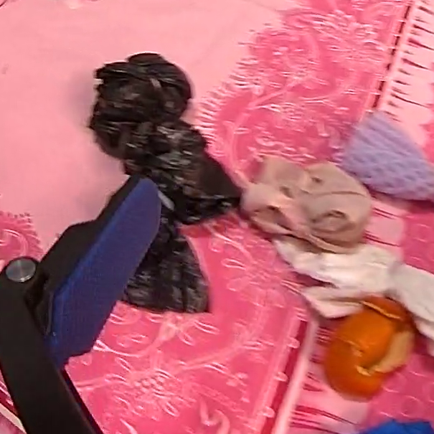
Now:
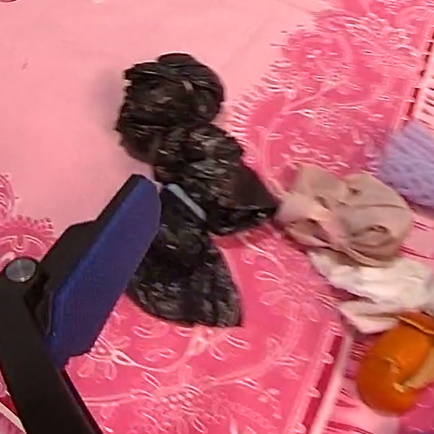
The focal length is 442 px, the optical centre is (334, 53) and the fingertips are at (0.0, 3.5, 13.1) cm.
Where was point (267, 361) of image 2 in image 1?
[234, 345]
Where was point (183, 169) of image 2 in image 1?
[150, 161]
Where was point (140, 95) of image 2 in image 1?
[110, 92]
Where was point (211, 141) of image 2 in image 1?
[176, 134]
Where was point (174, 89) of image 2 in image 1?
[142, 86]
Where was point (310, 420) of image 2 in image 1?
[278, 403]
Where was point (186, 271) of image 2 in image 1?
[155, 259]
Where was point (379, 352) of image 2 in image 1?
[342, 336]
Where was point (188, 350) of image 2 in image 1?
[159, 335]
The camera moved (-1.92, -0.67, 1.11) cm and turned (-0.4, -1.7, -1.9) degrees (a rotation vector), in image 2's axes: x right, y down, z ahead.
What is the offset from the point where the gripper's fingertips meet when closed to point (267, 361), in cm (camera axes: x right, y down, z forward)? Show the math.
Same point in image 1: (234, 345)
Lens distortion: too large to triangulate
Depth by eye ≈ 20.2 cm
Right of the camera ≈ -3.8 cm
Down from the camera ≈ 17.3 cm
From the fingertips = (right, down, depth) - fingertips = (-3.8, 17.3, 20.2) - (0.0, 3.5, 13.1) = (-3.8, 13.8, 7.1) cm
If I closed now, would that point be between the fingertips? no
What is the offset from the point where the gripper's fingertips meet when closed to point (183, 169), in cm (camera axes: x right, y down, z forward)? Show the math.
Same point in image 1: (150, 161)
Lens distortion: too large to triangulate
Depth by eye ≈ 24.3 cm
Right of the camera ≈ -8.9 cm
Down from the camera ≈ 6.9 cm
From the fingertips = (right, down, depth) - fingertips = (-8.9, 6.9, 24.3) - (0.0, 3.5, 13.1) = (-8.9, 3.4, 11.2) cm
If I closed now, would that point be between the fingertips? no
